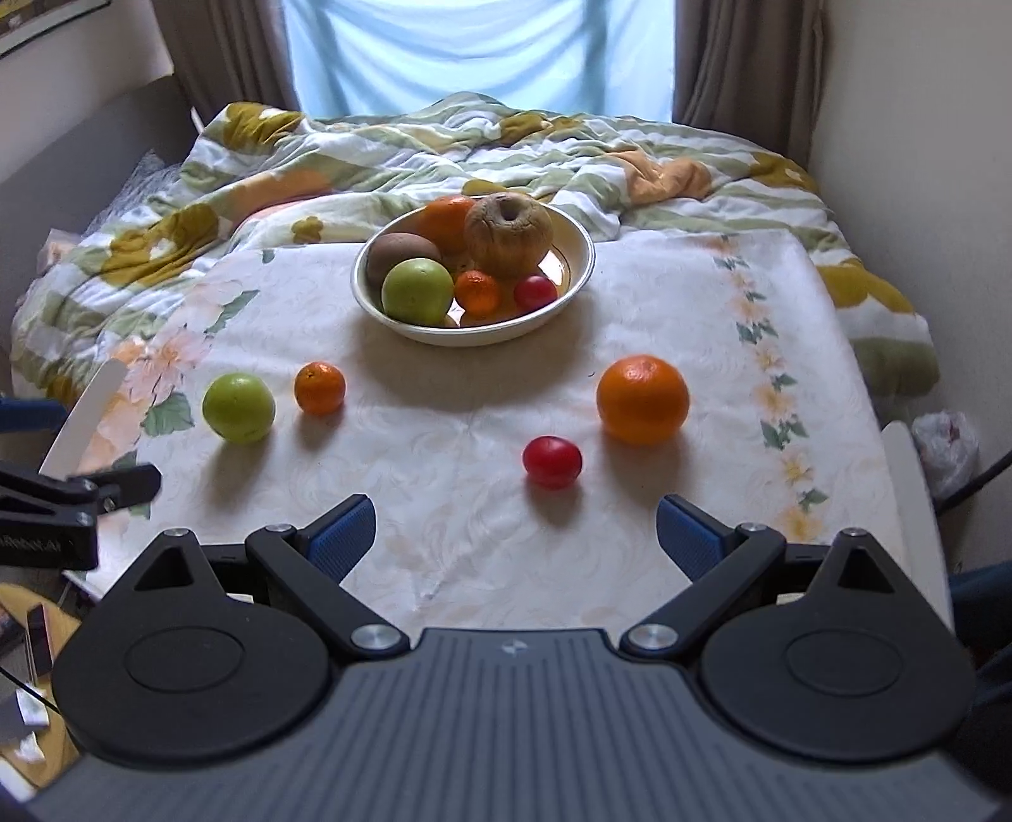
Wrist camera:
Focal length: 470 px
Which vertical direction in the frame gets the cream bowl at (586, 253) over to the small mandarin?
Down
If the robot picked up the cream bowl at (586, 253) and carried it over to the red tomato at (552, 462), would it move up or down in the image?
Down
Would the small mandarin have to shift to the right or to the left to be centred horizontally in the shot?
Right
